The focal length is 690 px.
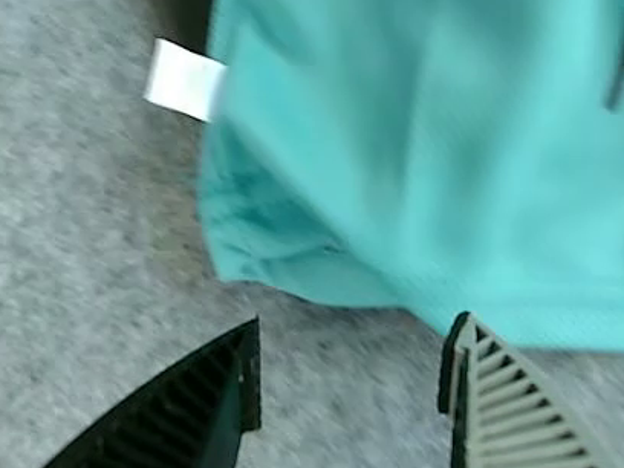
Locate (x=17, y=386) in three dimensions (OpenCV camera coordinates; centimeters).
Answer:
(-7.4, 3.8, 17.3)

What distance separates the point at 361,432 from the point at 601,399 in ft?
0.188

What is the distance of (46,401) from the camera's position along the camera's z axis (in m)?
0.173

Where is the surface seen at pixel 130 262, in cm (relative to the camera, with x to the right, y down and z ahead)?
(-4.5, 0.7, 17.3)

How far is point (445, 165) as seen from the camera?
0.140 meters

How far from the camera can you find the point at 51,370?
17.3 cm

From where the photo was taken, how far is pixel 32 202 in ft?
0.570

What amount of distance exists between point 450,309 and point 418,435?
0.040 m

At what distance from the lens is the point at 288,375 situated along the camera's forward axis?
16.8 centimetres

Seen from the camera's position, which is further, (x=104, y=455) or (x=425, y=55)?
(x=425, y=55)

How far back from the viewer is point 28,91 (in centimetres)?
17.4

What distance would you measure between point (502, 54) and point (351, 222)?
0.044 m

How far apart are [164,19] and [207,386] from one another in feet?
0.329

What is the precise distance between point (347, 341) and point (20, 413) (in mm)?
84

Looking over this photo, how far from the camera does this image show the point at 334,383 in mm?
168

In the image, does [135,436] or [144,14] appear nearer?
[135,436]

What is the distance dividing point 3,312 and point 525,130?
0.131 m

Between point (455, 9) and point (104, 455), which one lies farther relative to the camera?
point (455, 9)

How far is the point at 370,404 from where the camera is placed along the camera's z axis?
167 mm

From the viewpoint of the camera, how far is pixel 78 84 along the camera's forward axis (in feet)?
0.571

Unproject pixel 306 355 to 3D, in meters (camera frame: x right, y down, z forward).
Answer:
(-0.001, 0.030, 0.169)
